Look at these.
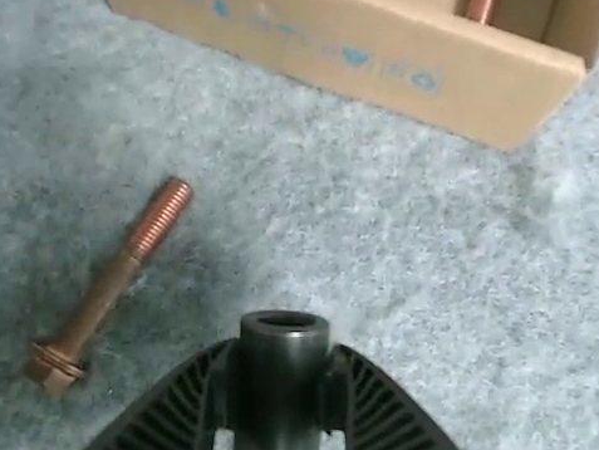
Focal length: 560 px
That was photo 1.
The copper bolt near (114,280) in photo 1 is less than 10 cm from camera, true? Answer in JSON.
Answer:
{"result": false}
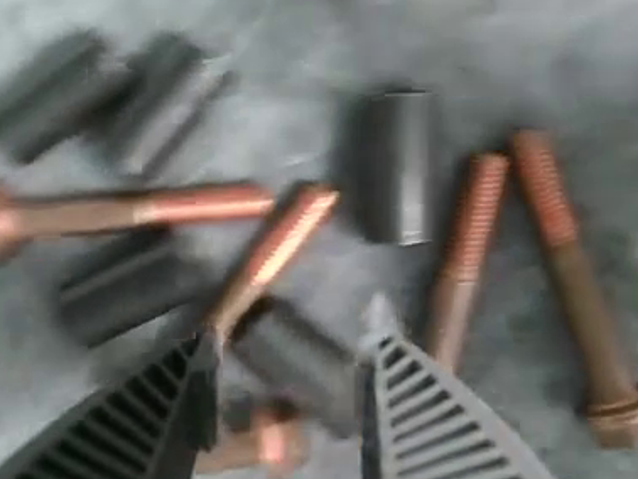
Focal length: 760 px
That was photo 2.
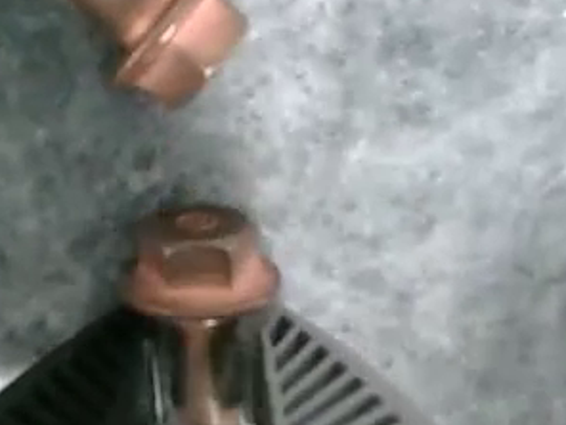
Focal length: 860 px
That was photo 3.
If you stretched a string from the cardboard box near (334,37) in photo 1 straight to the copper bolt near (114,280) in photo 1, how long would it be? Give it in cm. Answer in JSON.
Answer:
{"result_cm": 9.9}
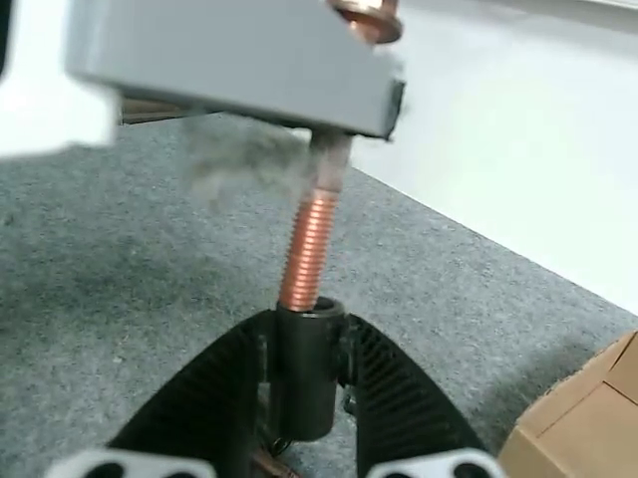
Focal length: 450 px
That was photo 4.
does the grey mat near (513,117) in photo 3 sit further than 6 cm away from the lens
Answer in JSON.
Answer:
{"result": true}
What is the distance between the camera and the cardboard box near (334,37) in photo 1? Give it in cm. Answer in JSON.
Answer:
{"result_cm": 17.1}
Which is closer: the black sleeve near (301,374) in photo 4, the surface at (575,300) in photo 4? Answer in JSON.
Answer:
{"result": "black sleeve near (301,374) in photo 4"}
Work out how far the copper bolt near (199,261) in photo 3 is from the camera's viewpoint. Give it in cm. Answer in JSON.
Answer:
{"result_cm": 10.7}
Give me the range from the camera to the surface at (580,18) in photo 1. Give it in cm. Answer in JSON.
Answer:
{"result_cm": 17.4}
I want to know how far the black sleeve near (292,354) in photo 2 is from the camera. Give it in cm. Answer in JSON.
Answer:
{"result_cm": 18.2}
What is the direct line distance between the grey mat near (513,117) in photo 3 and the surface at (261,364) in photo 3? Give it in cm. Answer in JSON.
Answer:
{"result_cm": 5.1}
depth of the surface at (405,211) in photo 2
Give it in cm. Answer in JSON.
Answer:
{"result_cm": 17.9}
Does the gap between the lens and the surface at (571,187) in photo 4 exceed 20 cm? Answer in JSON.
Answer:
{"result": true}
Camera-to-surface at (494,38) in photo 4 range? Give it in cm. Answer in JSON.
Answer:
{"result_cm": 43.9}
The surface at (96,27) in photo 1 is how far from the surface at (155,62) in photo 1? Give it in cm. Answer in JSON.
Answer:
{"result_cm": 2.5}
